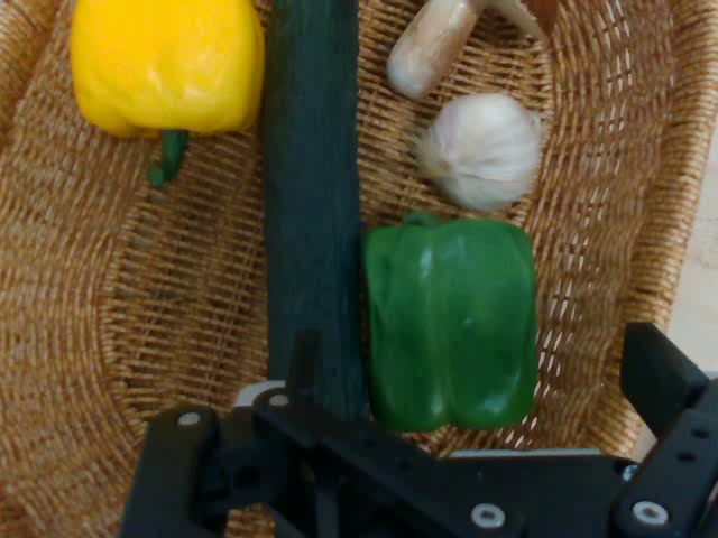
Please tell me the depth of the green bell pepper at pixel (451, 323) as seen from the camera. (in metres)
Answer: approximately 0.235 m
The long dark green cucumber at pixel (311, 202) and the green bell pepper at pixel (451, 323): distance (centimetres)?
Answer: approximately 7.2 cm
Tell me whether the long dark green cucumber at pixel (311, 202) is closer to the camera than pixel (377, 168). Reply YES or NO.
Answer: YES
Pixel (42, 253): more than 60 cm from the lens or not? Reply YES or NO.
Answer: NO
